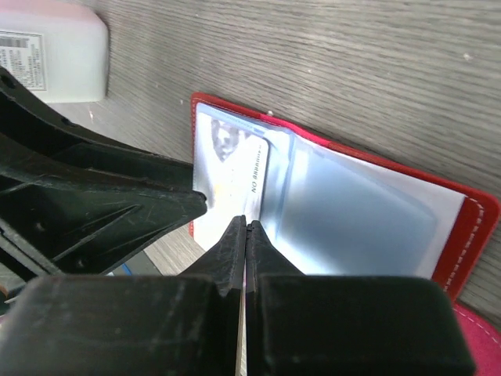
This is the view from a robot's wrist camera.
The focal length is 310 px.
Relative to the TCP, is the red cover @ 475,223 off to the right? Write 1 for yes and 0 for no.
1
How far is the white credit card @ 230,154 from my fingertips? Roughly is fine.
Approximately 4 cm
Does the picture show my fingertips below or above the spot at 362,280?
Above
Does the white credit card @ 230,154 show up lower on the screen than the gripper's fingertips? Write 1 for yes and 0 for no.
0
